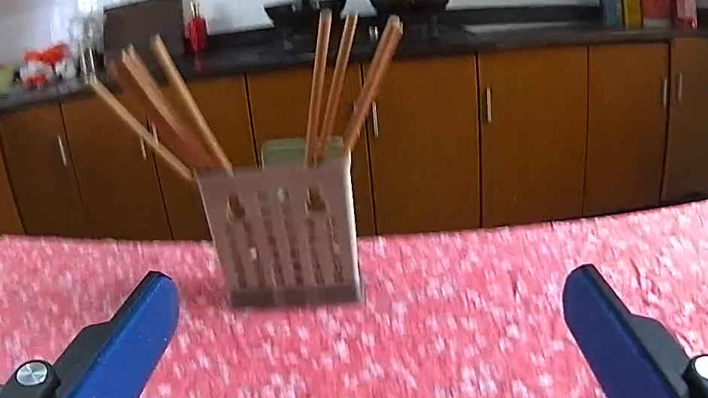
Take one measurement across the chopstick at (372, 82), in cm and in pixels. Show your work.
Real size ~ 11.5 cm
Edges: (344, 155), (398, 17)
Size in pixels = sqrt((398 - 344)**2 + (155 - 17)**2) = 148 px
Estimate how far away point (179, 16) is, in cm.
185.3
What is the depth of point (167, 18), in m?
1.85
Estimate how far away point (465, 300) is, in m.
0.40
